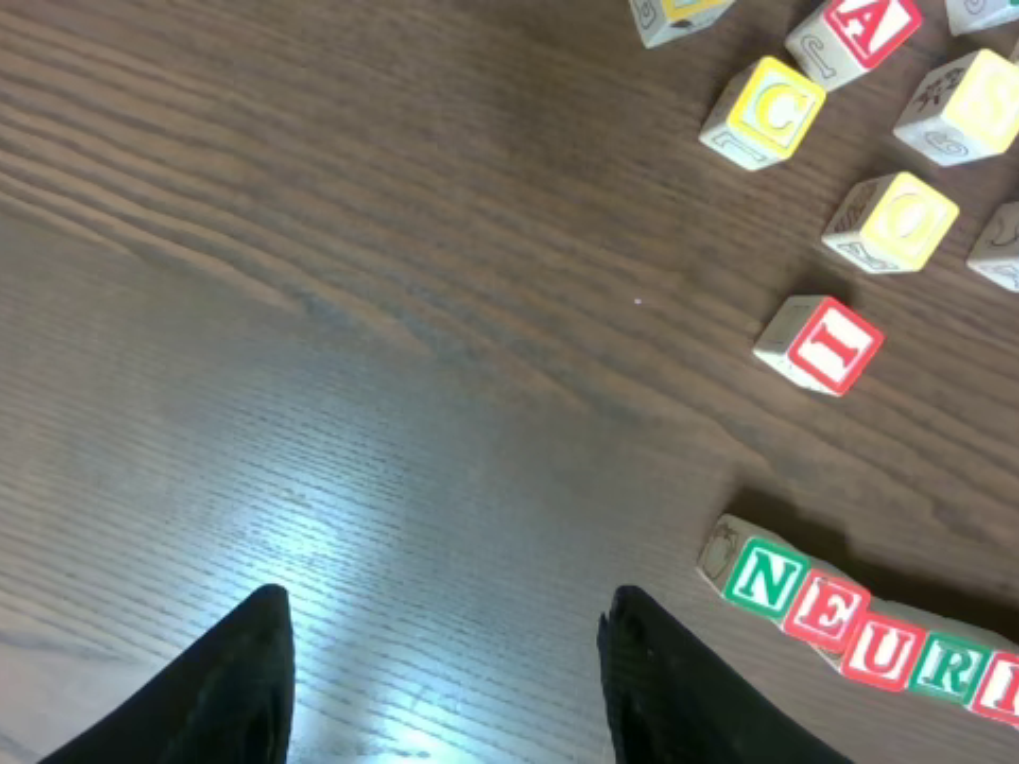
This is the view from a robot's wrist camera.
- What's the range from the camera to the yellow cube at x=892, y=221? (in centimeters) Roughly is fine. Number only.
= 27
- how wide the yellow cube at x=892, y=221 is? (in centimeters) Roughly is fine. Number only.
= 4
